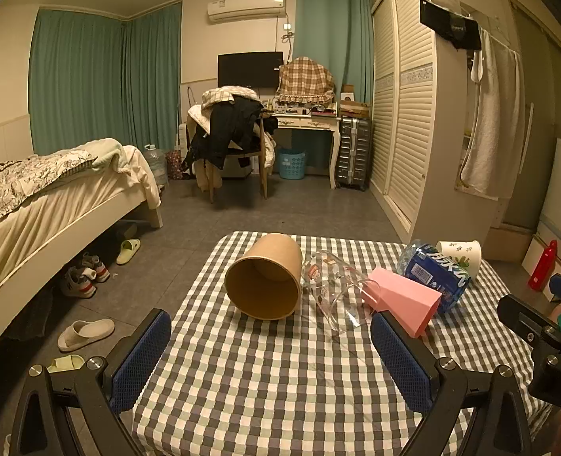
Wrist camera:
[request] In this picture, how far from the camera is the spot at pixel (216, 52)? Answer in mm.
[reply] Approximately 2253 millimeters
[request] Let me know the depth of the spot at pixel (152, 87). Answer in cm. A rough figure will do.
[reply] Approximately 258 centimeters
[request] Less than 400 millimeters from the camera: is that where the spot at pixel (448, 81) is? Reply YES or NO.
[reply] NO
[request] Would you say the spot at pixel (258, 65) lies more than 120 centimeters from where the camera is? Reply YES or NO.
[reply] YES
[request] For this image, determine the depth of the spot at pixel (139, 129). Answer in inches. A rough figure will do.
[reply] Approximately 112 inches
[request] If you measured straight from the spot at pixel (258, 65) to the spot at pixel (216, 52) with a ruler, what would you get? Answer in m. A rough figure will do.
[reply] Approximately 0.57 meters
